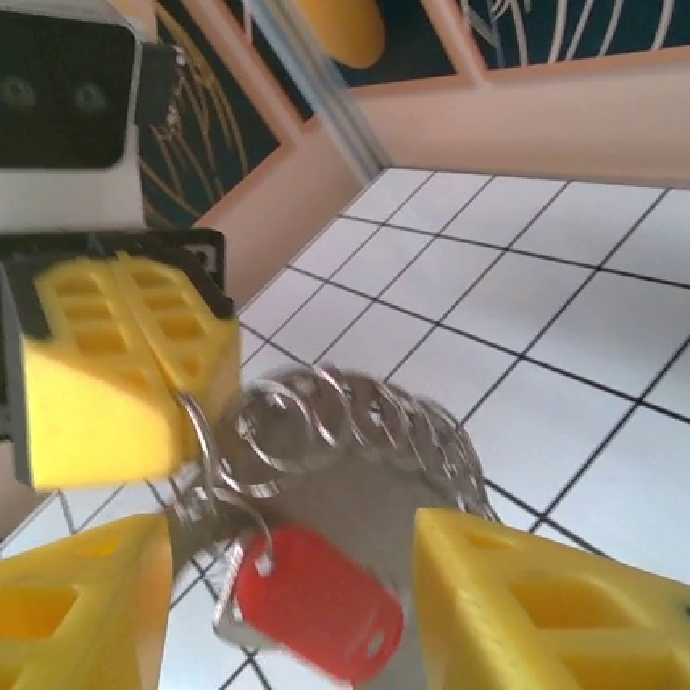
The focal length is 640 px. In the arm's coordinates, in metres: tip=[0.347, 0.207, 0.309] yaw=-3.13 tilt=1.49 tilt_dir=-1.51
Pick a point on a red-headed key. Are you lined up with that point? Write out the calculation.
Red-headed key: at (318, 605)
Where the gripper would land if lowered vertically: below the image
Error right in the image ≈ -0.014 m
Error up in the image ≈ 0.013 m
Image right, in the arm's axes = (cos(yaw), sin(yaw)) = (cos(-3.13), sin(-3.13)) = (-1.000, -0.012)
Image up, in the arm's axes = (-sin(yaw), cos(yaw)) = (0.012, -1.000)
Move = error right * image right + error up * image up = -0.014 * (-1.000, -0.012) + 0.013 * (0.012, -1.000) = (0.014, -0.013) m
Target = tip + move = (0.347, 0.207) + (0.014, -0.013) = (0.361, 0.194) m
Length of the move = sqrt(0.014^2 + (-0.013)^2) = 0.019 m
Lined up (within 0.02 m)? 0.019 < 0.02, so yes
